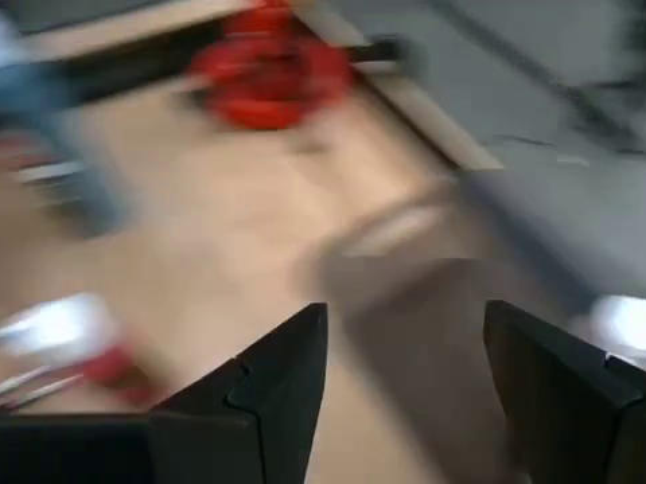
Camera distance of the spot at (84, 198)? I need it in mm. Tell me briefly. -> Measured from the camera, the spot at (84, 198) is 344 millimetres away.
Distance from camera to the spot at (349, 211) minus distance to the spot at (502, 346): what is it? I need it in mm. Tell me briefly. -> The extra depth of the spot at (349, 211) over the spot at (502, 346) is 272 millimetres.
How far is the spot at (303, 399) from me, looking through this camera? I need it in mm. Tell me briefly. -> The spot at (303, 399) appears at a camera distance of 82 millimetres.
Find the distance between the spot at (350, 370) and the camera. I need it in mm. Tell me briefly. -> Seen from the camera, the spot at (350, 370) lies at a depth of 281 millimetres.
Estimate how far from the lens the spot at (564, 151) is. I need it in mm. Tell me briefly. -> From where the picture was taken, the spot at (564, 151) is about 1517 millimetres away.
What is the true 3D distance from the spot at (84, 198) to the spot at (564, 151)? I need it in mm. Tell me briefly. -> From the spot at (84, 198) to the spot at (564, 151) it is 1616 millimetres.
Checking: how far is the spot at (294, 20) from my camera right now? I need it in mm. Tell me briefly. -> The estimated depth of the spot at (294, 20) from the camera is 444 millimetres.
